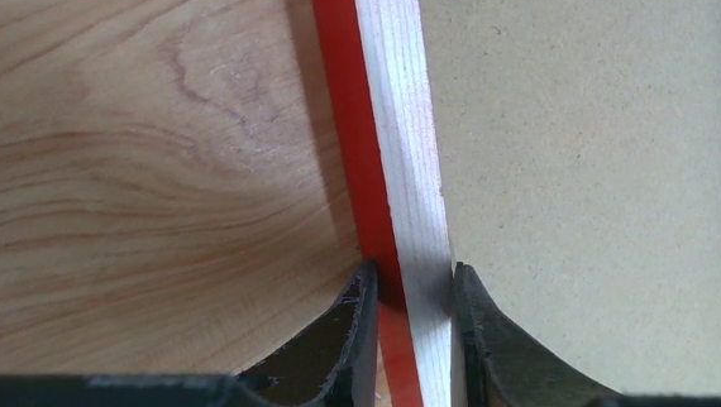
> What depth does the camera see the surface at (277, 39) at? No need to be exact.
Depth: 0.12 m.
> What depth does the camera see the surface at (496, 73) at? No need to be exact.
Depth: 0.15 m.
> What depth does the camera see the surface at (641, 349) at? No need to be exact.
Depth: 0.23 m.
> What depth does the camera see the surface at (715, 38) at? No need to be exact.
Depth: 0.20 m.
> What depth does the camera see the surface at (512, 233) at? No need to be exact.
Depth: 0.17 m.
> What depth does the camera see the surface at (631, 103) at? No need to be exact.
Depth: 0.18 m.
